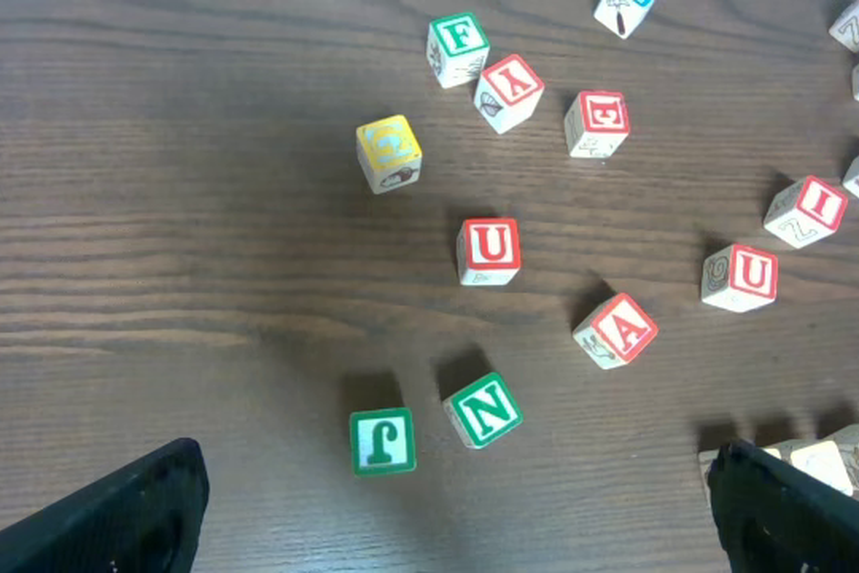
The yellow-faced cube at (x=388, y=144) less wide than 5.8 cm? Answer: yes
